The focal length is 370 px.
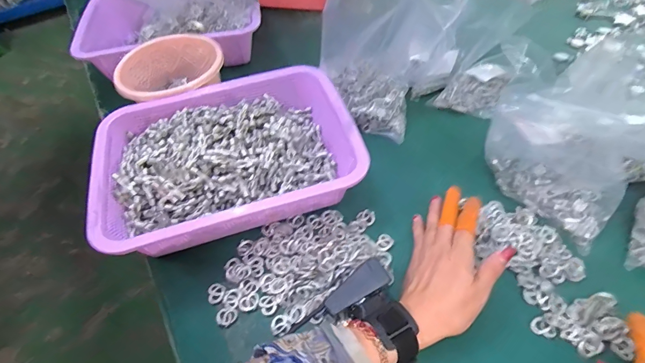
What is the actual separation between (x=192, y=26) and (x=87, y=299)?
38.42 inches

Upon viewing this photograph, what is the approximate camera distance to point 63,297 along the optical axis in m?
1.170

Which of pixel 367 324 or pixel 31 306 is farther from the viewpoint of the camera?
pixel 31 306

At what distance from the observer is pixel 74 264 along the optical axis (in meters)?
1.195

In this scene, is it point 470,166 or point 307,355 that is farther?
point 470,166

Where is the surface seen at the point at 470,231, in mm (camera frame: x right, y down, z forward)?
(151, 51, 380)

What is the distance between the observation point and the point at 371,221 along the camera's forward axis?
1.490ft

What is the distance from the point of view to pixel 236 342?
378 mm

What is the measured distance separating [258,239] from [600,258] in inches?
15.15

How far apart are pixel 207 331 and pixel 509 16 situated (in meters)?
0.542

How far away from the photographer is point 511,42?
0.497 meters

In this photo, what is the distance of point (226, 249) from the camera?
435 mm

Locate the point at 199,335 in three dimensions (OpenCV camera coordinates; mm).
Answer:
(-127, 158, 382)

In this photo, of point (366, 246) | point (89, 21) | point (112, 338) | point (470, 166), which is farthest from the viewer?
point (112, 338)

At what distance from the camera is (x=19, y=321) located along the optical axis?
1.148 m

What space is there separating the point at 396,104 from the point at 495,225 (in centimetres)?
21.3

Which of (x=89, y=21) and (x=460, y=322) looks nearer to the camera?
(x=460, y=322)

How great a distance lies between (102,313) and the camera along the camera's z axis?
3.701 ft

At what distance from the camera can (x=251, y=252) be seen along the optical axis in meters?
0.432

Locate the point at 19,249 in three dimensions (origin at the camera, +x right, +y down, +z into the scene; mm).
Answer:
(-981, 220, 1203)

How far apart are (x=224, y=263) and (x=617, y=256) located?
1.437 feet

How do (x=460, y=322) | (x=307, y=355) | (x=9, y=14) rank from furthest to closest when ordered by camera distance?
(x=9, y=14), (x=460, y=322), (x=307, y=355)

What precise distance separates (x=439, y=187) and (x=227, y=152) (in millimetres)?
273
